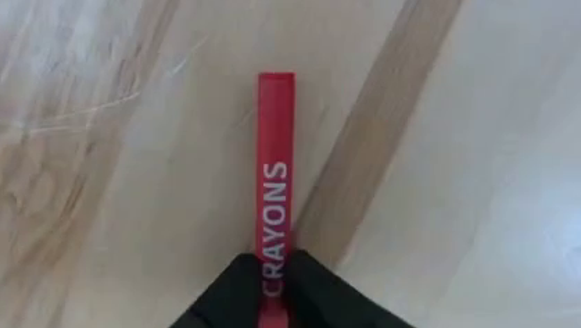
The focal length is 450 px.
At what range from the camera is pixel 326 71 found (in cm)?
9.9

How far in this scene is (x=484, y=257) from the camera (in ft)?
0.371

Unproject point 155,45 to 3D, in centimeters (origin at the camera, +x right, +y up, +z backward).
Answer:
(-2.8, 2.5, -9.4)

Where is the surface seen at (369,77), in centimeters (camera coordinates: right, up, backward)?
(1.7, 1.8, -10.1)

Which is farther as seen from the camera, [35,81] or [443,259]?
[443,259]

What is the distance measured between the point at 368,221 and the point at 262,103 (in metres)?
0.038

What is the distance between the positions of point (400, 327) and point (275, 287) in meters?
0.037

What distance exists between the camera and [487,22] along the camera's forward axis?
10.2 cm

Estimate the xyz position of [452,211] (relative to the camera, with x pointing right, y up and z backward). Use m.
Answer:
(0.037, -0.011, -0.110)

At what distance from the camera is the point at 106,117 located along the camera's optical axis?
0.312 feet

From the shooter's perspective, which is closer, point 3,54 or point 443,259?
point 3,54

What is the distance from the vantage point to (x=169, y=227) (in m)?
0.102

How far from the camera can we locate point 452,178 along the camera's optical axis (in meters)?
0.108

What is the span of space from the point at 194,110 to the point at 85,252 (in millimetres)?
43

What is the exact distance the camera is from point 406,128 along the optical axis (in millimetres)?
104

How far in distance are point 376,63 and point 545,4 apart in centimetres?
3.6

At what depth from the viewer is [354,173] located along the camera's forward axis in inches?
4.12

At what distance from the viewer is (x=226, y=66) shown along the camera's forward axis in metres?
0.096

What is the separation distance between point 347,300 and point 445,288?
4.6cm

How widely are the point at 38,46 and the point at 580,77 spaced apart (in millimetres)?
117
